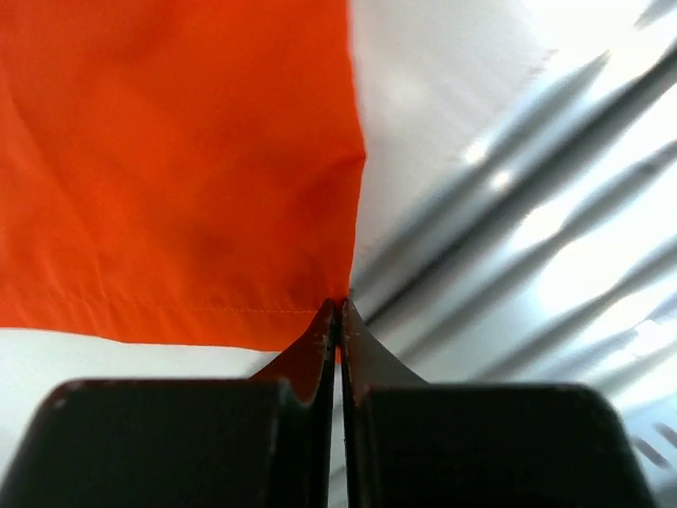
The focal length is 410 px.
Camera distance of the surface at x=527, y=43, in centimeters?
12.6 centimeters
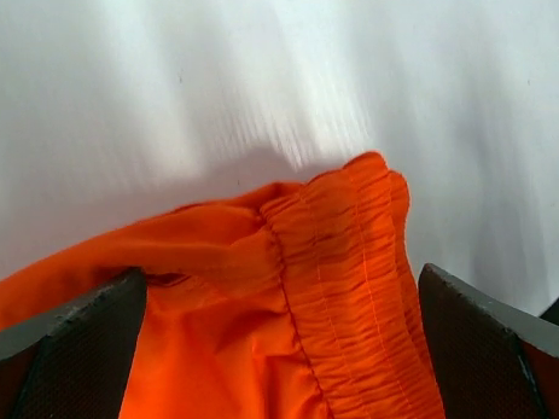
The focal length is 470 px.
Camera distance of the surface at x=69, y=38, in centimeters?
17.0 centimeters
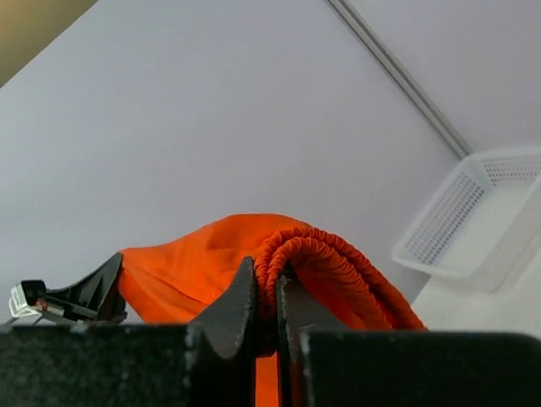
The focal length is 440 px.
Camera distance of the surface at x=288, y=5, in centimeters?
90.6 centimeters
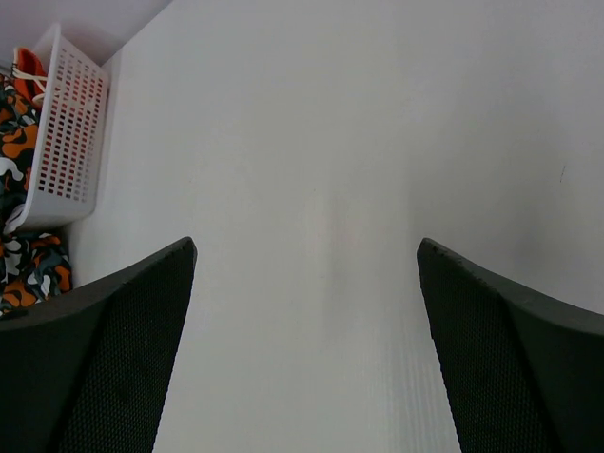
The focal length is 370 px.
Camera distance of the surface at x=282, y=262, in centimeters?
35.0 centimeters
